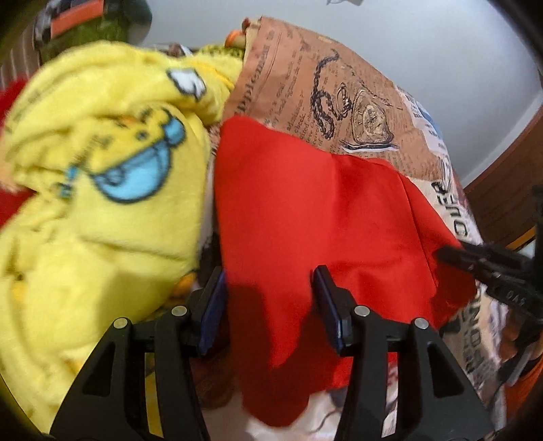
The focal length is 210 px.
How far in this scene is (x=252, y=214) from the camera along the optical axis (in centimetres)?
12.9

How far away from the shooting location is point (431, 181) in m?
0.284

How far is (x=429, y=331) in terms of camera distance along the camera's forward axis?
0.054 meters

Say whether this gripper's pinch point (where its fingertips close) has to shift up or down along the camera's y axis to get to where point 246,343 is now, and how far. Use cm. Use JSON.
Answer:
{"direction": "down", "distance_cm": 3.3}

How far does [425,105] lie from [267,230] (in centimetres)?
160.0

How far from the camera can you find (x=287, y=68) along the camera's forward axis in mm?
224

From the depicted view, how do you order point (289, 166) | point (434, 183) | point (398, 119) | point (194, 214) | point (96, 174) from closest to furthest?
1. point (96, 174)
2. point (194, 214)
3. point (289, 166)
4. point (434, 183)
5. point (398, 119)

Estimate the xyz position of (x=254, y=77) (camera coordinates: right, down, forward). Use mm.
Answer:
(-22, -172, 210)

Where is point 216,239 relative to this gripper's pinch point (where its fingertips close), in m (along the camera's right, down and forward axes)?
(-0.047, -0.017, 0.042)

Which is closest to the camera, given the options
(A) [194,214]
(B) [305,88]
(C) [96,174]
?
(C) [96,174]

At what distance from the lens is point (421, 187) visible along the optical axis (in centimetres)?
27.6

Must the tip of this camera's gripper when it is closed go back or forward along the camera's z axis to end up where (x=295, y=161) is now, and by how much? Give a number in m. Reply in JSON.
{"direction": "forward", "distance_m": 0.030}

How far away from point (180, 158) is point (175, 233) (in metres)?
0.048

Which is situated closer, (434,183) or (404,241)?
(404,241)

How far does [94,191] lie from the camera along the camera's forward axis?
0.084m

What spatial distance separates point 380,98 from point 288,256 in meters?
0.459

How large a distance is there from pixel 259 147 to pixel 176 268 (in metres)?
0.107

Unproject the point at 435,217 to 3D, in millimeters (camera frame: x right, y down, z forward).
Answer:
(163, -1, 161)

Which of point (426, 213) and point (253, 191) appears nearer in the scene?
point (253, 191)

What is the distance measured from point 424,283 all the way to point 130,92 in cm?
29.1

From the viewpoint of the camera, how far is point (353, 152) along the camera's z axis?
31.7cm

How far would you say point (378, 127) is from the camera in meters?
0.346

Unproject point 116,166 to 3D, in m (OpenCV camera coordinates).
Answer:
(-0.087, -0.029, 0.090)

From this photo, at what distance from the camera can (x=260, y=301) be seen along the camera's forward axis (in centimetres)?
10.7

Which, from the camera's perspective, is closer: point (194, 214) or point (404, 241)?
point (194, 214)

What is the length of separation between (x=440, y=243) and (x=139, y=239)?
240 millimetres

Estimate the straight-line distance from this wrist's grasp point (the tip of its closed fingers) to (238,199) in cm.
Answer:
5.3
